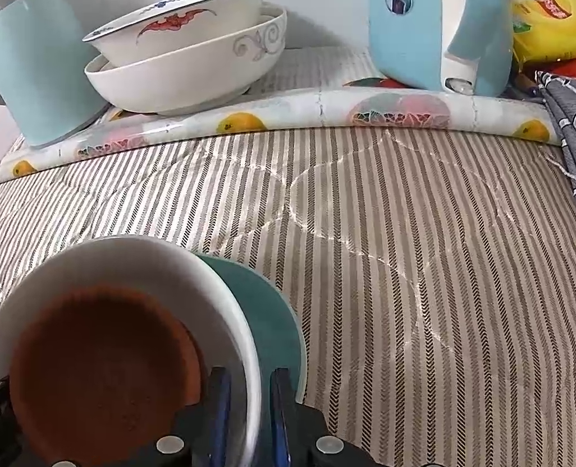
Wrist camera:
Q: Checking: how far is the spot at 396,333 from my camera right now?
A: 16.4 centimeters
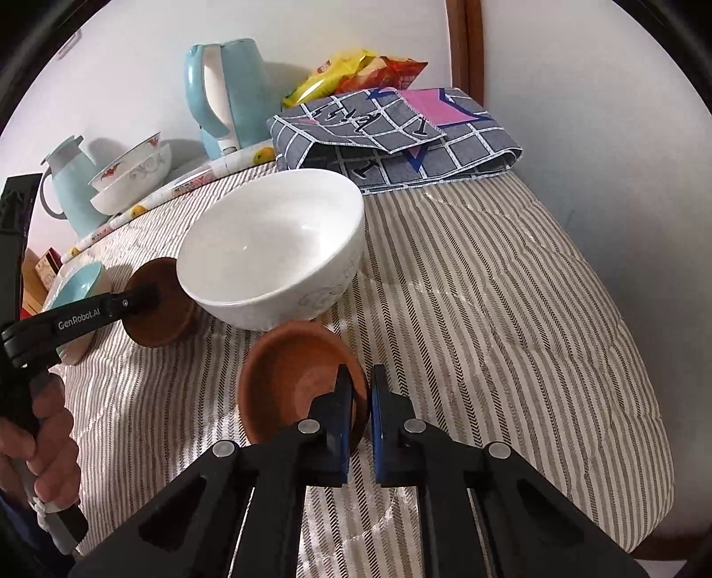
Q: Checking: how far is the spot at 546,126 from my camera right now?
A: 27.9 centimeters
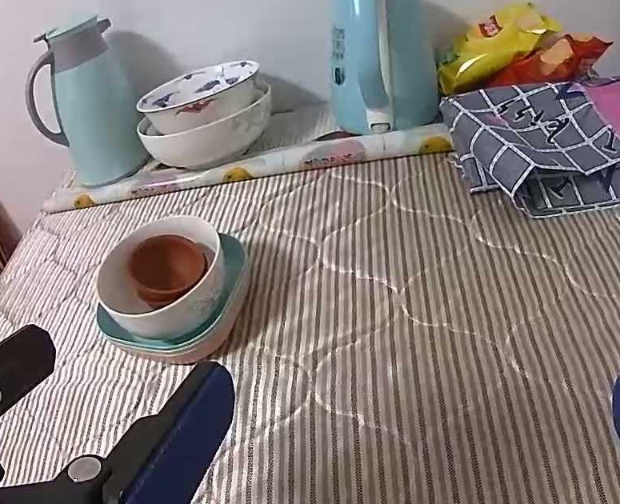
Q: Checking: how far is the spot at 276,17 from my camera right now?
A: 67.4 centimeters
